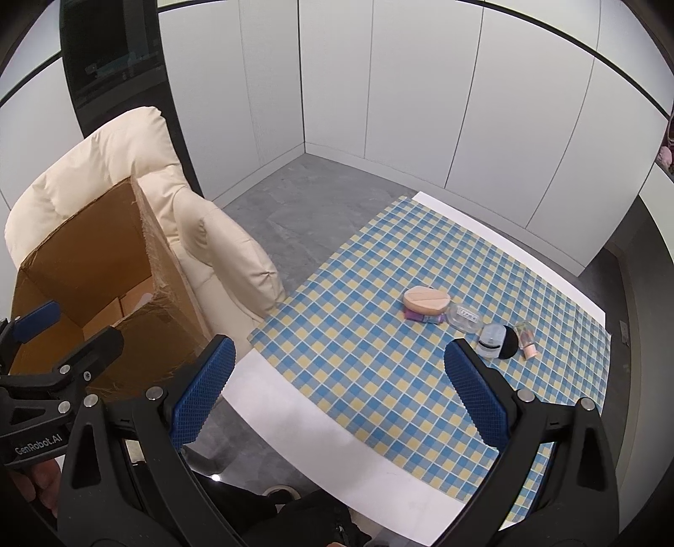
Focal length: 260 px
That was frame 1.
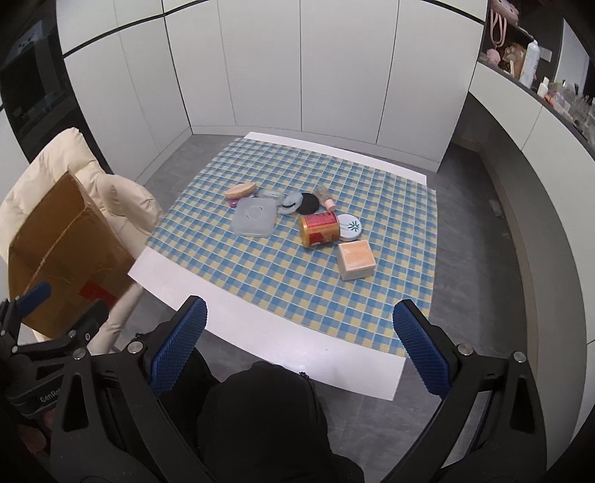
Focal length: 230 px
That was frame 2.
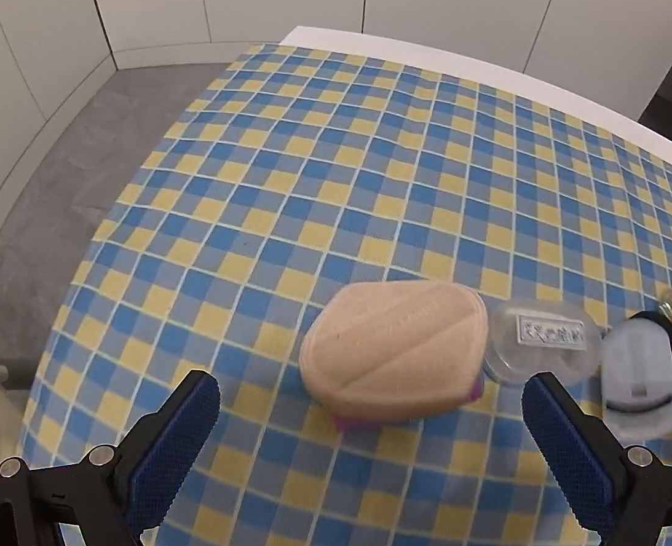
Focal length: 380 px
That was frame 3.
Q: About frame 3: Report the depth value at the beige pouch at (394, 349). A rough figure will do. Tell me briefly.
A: Looks like 12 cm.
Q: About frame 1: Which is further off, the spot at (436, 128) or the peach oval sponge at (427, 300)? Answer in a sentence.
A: It would be the spot at (436, 128).
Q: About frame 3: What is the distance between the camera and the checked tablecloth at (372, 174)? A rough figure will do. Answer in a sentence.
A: It's about 20 cm away.
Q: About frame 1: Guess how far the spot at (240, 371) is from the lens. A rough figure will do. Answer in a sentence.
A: That's 31 cm.
